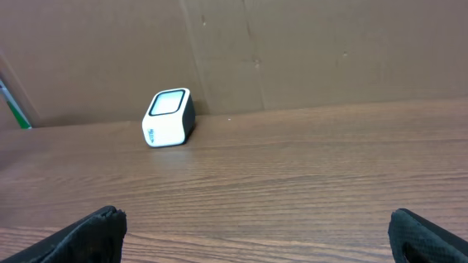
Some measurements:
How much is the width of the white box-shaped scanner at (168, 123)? Best guess: 11.2 centimeters.
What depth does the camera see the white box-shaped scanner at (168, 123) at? It's roughly 54.9 centimeters from the lens.
